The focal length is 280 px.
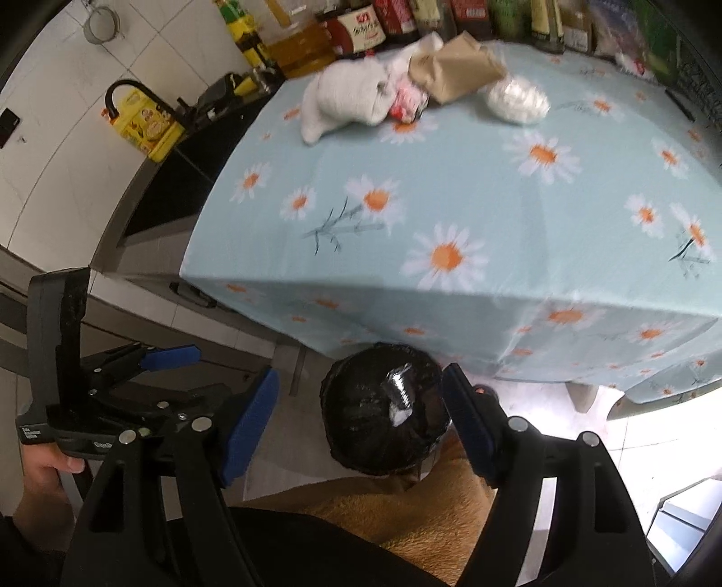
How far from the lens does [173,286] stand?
43.6 centimetres

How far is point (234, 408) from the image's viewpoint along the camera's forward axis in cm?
8.3

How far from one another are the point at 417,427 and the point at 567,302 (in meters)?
0.473

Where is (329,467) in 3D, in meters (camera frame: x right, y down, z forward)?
(-0.115, 0.665, 0.952)

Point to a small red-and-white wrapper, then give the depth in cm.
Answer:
(408,101), 20.7 cm

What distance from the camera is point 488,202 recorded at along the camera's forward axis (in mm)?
172

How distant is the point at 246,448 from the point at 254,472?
4.303 ft

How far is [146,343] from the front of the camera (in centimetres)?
65.0

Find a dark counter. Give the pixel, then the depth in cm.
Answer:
(180, 180), 60.2 cm

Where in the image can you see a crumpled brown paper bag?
[455, 67]

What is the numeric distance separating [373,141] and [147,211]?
63.6 cm

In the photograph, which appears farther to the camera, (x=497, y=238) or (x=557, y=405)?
(x=557, y=405)

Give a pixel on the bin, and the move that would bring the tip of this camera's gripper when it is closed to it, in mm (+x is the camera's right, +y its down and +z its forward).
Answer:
[383, 415], offset (54, 216, 440)

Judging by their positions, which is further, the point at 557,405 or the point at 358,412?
the point at 557,405

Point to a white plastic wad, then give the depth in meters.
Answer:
[519, 101], 0.154 meters

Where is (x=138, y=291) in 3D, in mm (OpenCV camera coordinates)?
(-630, -23, 610)

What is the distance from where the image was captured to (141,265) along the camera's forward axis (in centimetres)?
35.8

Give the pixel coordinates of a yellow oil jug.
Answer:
(144,124)

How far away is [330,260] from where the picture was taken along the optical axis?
0.204m

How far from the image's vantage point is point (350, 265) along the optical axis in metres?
0.196

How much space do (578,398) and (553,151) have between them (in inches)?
38.53

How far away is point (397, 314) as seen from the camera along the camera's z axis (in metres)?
0.239

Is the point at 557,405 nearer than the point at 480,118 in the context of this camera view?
No
